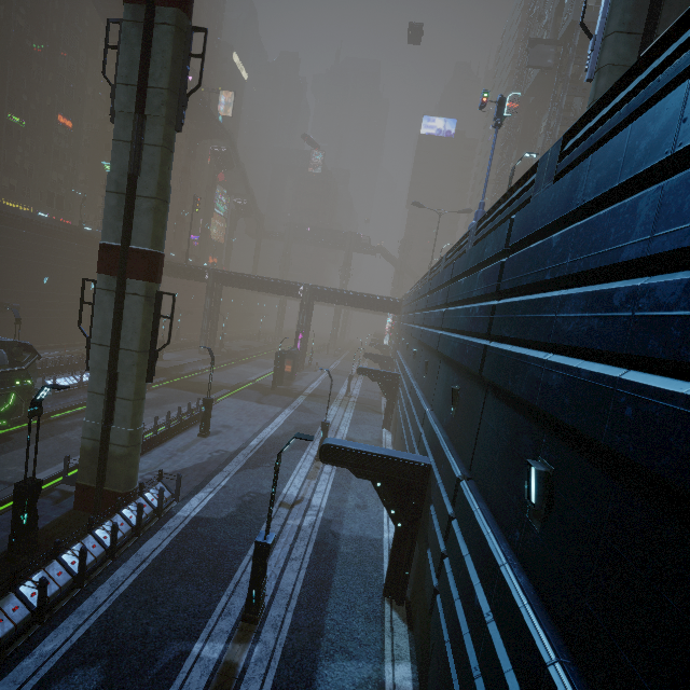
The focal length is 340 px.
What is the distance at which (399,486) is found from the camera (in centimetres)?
1109

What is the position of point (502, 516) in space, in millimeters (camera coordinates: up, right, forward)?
(-2917, 2679, 5852)

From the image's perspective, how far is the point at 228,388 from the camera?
3506cm

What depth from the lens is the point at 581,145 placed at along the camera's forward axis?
19.3 feet

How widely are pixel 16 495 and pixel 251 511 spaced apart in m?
7.96

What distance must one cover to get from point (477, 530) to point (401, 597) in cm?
704

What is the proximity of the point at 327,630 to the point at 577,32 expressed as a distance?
2082 inches

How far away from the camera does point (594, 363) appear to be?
3928 millimetres

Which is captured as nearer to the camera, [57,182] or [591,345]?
[591,345]

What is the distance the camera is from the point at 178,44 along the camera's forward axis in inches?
456

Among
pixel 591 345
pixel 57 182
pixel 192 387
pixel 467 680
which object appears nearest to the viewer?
pixel 591 345

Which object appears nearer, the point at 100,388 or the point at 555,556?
the point at 555,556

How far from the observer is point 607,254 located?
3922mm

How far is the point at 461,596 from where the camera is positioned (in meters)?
6.48

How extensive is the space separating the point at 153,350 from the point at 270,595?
919 centimetres

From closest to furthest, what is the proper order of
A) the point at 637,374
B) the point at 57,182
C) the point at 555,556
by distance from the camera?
1. the point at 637,374
2. the point at 555,556
3. the point at 57,182

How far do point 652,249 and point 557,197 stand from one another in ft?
8.64

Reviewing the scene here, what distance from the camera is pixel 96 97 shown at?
5878cm

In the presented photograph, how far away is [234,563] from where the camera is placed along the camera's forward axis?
12.0 meters

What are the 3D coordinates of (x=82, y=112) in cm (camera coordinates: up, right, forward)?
(3407, -3850, 5059)

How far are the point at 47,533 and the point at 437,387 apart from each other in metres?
14.8

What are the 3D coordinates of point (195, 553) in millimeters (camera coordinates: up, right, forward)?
(-7355, -5265, 12164)
